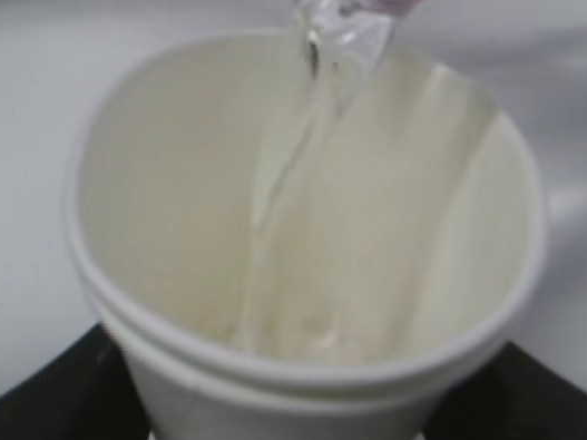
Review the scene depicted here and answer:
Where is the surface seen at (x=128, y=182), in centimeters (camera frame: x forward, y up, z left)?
(9.8, 0.7, 3.0)

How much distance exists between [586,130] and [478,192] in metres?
0.211

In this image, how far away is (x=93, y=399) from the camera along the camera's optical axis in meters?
0.078

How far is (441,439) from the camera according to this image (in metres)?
0.102

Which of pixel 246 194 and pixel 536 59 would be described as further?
pixel 536 59

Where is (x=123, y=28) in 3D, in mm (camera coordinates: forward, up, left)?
(346, 122, 109)

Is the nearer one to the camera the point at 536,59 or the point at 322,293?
the point at 322,293

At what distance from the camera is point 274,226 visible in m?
0.136

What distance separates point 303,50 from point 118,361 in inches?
2.63

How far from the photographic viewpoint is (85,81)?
1.006 feet

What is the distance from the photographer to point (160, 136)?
10.3 centimetres

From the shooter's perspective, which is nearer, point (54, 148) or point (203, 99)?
point (203, 99)

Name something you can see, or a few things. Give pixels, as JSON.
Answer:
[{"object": "cup", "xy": [299, 378]}]

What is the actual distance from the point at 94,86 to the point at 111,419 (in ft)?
0.837

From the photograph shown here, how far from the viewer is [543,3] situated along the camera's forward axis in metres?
0.357

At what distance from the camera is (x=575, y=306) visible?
200 mm

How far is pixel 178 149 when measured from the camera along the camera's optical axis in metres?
0.109

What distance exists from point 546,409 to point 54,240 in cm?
20.5
